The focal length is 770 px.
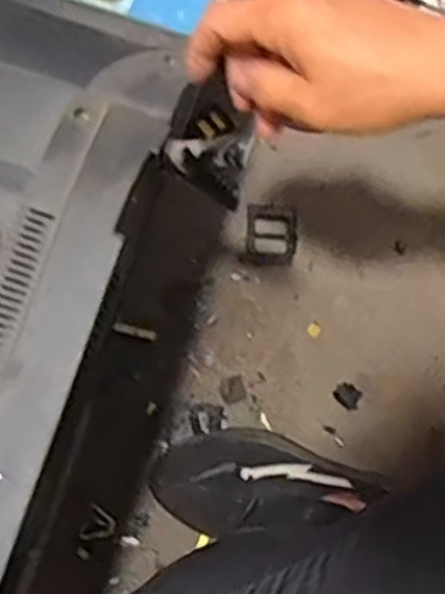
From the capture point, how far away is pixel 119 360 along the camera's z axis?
770mm

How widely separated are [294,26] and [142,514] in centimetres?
51.5

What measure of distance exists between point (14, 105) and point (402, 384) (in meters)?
0.49

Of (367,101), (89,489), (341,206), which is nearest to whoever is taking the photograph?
(367,101)

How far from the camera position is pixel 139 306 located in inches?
30.13

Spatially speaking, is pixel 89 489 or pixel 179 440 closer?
pixel 179 440

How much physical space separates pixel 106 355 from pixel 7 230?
0.36 meters

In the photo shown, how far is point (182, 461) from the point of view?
0.71 meters

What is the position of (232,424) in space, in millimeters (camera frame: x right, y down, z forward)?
(10, 126, 759)

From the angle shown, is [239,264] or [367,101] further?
[239,264]

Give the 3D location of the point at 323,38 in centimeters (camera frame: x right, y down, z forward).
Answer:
(4.6, -11.9, 36.4)

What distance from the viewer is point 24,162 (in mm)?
444

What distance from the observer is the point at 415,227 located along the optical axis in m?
0.82

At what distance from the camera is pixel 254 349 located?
2.567ft

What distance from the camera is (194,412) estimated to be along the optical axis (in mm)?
754

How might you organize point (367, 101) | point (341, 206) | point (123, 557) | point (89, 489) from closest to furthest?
point (367, 101) → point (123, 557) → point (341, 206) → point (89, 489)

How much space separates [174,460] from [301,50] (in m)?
0.44

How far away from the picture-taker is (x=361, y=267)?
0.81m

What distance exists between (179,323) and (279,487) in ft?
0.65

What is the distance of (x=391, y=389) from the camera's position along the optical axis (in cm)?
78.4

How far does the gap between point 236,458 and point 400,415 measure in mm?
183

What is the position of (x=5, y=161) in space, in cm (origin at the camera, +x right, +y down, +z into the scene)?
(-12.6, -7.9, 44.4)

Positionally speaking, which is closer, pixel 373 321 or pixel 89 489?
pixel 373 321
